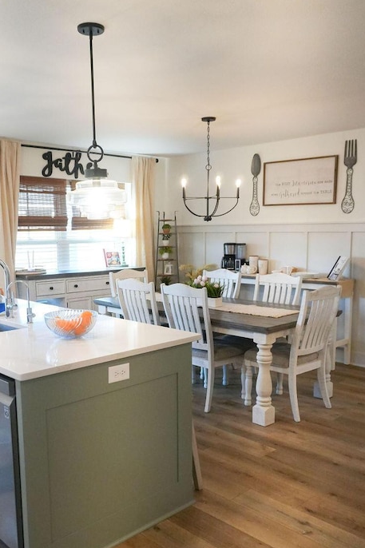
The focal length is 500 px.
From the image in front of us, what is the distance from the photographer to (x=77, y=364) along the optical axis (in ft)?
6.70

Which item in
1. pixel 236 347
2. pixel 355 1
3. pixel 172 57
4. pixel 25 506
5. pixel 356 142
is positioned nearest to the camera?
pixel 25 506

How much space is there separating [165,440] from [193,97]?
253cm

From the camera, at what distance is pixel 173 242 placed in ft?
23.9

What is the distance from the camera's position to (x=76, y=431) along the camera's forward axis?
6.76 feet

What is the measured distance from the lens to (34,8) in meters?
2.28

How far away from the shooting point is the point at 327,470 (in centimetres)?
302

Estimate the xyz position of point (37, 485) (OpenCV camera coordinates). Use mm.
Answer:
(-574, 839, 1936)

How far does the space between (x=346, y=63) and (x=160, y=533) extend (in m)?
2.81

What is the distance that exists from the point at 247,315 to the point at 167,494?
1717 millimetres

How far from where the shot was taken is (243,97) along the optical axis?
151 inches

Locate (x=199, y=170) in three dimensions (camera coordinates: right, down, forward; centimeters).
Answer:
(22, -138, 688)

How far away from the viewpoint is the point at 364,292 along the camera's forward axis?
5.30 meters

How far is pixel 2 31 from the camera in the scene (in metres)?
2.52

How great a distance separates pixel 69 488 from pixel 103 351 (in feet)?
1.93

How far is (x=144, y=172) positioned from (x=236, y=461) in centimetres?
471

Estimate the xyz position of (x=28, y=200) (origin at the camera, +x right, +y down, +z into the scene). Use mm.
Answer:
(-1820, -858, 5917)

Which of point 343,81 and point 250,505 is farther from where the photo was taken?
point 343,81

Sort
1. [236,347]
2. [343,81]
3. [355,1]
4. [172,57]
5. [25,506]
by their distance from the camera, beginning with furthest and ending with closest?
[236,347] > [343,81] > [172,57] > [355,1] > [25,506]

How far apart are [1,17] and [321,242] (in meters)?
4.10

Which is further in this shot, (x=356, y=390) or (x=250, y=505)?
(x=356, y=390)

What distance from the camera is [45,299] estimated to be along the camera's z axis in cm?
569

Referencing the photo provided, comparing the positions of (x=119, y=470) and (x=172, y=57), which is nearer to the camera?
(x=119, y=470)
